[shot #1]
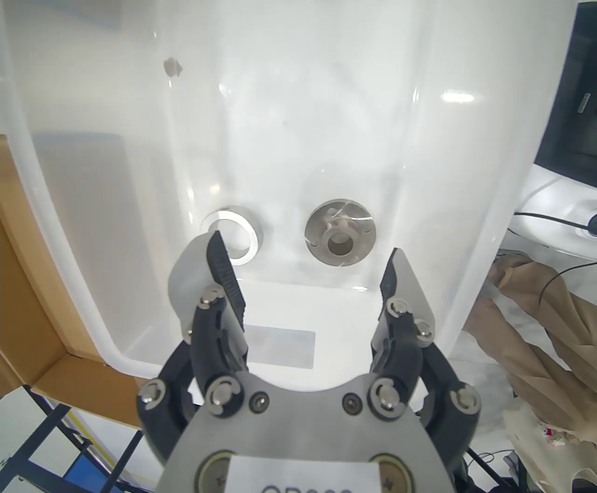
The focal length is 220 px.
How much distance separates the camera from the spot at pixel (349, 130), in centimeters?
The spot at pixel (349, 130) sits about 15.2 cm away.
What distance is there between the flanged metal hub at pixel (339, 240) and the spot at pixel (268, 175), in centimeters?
7.6 cm
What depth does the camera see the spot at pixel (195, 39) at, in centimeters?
Approximately 13.6 cm.
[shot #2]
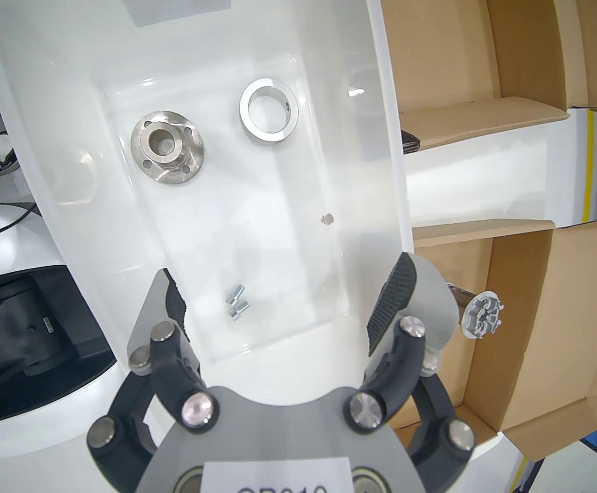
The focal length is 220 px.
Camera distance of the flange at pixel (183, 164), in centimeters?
The flange at pixel (183, 164) sits about 19.2 cm away.
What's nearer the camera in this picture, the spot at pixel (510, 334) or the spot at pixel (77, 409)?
Looks like the spot at pixel (510, 334).
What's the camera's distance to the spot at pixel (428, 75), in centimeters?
Around 22.8 cm.
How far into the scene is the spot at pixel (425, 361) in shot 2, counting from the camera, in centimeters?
The spot at pixel (425, 361) in shot 2 sits about 7.7 cm away.
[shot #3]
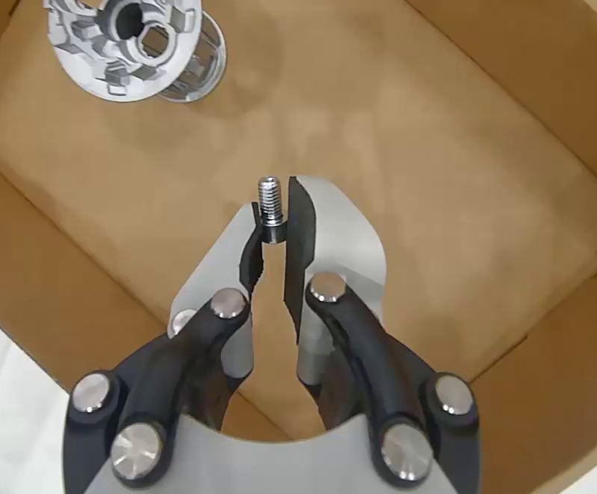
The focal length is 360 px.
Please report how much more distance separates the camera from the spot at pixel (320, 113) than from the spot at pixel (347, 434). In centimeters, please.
Estimated 9.2 cm.
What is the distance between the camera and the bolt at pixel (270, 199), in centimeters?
Somewhere near 11.3 cm.
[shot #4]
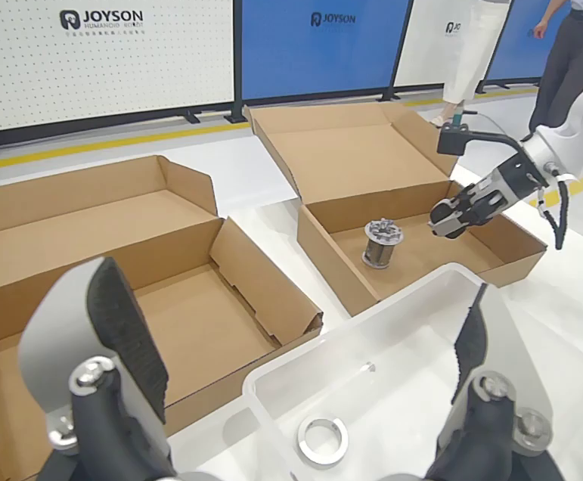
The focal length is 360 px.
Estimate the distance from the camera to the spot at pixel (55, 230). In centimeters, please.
Close to 52.0 cm.
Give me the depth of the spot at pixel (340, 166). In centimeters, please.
I'd say 63.9 cm.
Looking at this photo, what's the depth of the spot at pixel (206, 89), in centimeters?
Estimated at 217.3 cm.
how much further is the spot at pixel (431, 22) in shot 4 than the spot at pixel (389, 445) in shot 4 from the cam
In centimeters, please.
About 224.9 cm.
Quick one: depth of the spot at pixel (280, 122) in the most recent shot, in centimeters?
It's 66.8 cm away.
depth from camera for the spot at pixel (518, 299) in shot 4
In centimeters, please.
It's 53.3 cm away.
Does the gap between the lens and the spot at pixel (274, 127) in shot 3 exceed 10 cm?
Yes
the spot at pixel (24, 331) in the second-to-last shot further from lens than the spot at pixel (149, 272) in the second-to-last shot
No
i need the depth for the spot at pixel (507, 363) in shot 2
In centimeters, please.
28.0 cm.
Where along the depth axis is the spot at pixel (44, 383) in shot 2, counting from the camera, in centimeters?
It's roughly 45.0 cm from the lens.
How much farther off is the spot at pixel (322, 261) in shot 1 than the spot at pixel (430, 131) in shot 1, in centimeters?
Roughly 4.4 cm farther from the camera.
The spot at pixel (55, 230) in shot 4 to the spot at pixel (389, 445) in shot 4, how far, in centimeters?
It comes to 52.8 cm.
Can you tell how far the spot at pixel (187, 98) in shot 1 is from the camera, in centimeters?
It's about 15.3 cm away.
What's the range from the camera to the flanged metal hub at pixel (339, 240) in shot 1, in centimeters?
Around 18.2 cm.
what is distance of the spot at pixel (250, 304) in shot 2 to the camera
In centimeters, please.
Approximately 24.3 cm.
